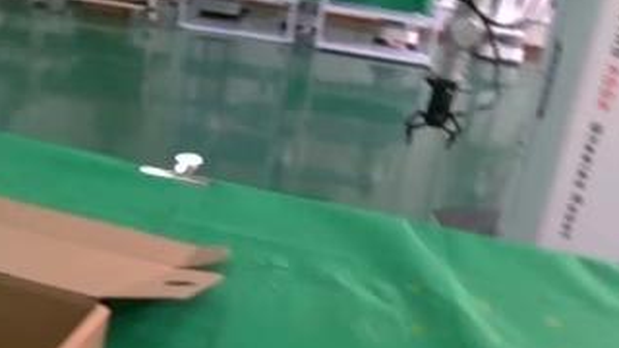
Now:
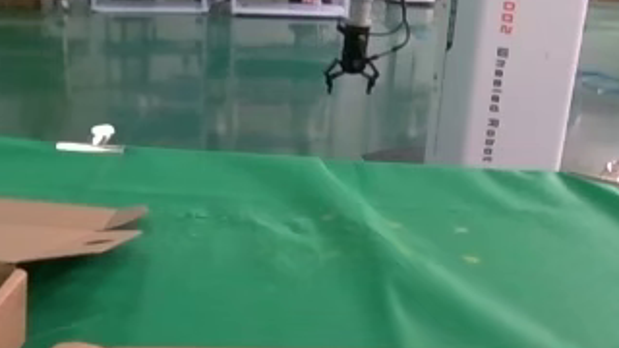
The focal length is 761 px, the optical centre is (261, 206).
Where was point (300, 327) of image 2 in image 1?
out of view
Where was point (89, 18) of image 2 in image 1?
[175, 33]
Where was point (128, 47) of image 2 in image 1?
[208, 67]
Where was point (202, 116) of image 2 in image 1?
[270, 145]
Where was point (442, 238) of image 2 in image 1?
[533, 329]
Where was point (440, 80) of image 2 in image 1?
[526, 147]
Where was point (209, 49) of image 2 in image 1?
[288, 79]
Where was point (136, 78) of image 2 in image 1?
[211, 98]
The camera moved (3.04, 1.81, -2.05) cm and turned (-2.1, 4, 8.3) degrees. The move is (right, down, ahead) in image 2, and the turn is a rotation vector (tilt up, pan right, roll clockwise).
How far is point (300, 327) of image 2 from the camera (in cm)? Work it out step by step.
In image 1: out of view, so can't triangulate
Depth by eye ≈ 49.0 cm
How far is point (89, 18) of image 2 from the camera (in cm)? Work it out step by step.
In image 1: (175, 33)
Lens distortion: small
Without the rotation = (175, 33) rotated by (2.1, -4, -8.3) degrees = (93, 20)
Disparity in x = 93 - 89 = 4 px, too small to triangulate
Depth by eye ≈ 510.7 cm
